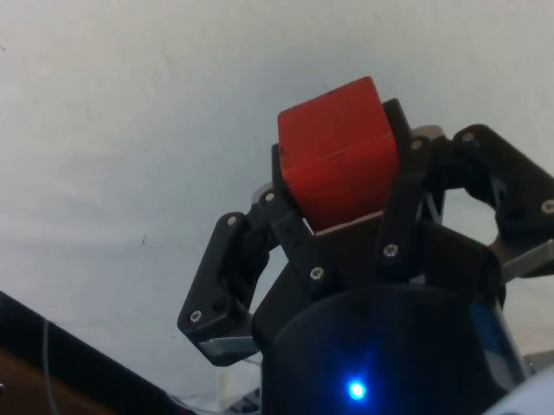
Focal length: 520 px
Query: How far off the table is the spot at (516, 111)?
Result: About 0.0 centimetres
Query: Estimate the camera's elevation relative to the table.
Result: About 39.8 centimetres
